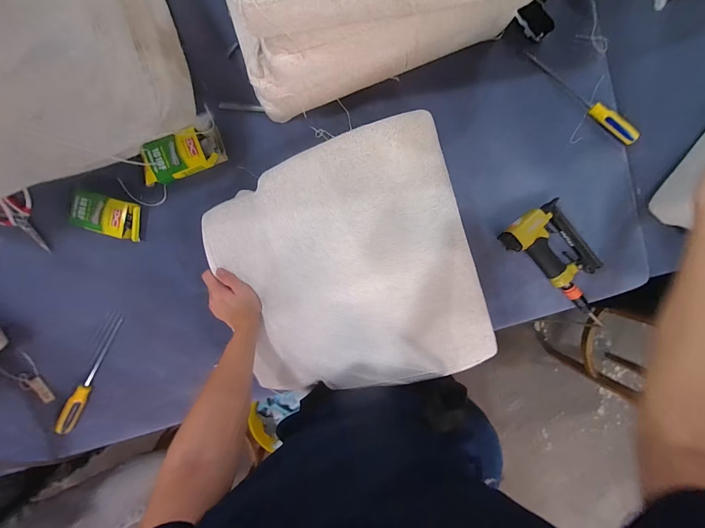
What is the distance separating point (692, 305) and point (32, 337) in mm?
1169

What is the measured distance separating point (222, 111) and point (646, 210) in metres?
0.946

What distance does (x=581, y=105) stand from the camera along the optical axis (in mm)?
643

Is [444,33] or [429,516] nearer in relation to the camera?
[429,516]

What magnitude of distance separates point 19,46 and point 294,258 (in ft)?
1.316

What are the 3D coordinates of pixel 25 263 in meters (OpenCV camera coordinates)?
(-0.715, -0.002, 0.659)

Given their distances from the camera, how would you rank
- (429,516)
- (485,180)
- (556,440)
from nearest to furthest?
(429,516), (485,180), (556,440)

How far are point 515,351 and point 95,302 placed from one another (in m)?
1.614

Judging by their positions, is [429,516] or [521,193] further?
[521,193]

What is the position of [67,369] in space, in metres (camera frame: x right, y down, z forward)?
(-0.679, 0.252, 0.717)

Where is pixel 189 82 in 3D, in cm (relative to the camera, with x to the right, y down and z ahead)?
(-32.7, -36.4, 60.4)

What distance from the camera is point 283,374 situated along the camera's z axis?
60.6 cm

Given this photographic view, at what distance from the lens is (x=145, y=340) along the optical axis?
2.353 feet

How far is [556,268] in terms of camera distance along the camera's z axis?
649mm

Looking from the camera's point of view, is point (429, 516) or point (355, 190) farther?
point (355, 190)

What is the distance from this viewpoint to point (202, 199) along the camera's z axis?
0.654 metres

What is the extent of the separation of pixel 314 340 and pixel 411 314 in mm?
196

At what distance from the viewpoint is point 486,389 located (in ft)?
4.617

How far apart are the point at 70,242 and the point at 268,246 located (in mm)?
487

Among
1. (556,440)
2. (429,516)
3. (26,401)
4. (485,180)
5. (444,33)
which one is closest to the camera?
(429,516)

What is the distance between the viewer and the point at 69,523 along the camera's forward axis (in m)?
0.693

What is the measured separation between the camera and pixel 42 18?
29.8 cm

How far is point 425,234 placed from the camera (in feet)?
1.841
